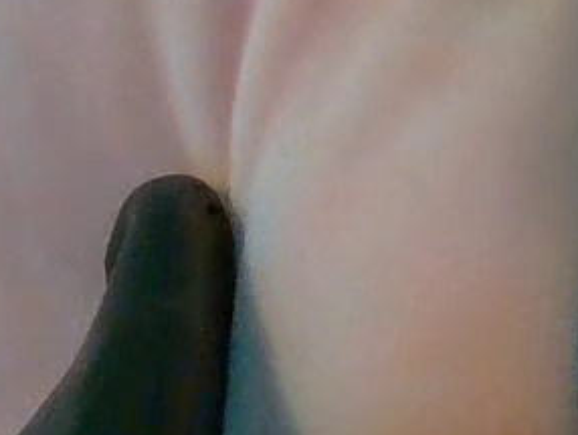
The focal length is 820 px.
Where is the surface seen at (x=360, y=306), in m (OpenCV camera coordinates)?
(0.006, 0.008, 0.071)

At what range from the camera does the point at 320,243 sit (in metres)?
0.076

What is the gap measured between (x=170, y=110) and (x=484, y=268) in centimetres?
4.9

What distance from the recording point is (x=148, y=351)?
6.8 centimetres

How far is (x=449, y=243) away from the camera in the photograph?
0.233 feet

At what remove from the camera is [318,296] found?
0.241 feet

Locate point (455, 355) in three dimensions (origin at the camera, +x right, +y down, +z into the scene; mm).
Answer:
(13, 11, 66)

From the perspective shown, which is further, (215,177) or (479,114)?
(215,177)

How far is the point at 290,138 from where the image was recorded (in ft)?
0.284

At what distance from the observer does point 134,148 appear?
0.346 ft

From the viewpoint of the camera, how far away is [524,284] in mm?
69

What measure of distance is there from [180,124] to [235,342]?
0.114ft

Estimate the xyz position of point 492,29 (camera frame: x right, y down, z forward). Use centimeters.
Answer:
(2.0, -1.8, 7.9)

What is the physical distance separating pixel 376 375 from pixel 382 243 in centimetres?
1.2

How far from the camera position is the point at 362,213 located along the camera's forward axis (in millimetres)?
76

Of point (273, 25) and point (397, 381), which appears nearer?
point (397, 381)

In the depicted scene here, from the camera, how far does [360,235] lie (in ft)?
0.245

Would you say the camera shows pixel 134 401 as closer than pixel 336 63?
Yes
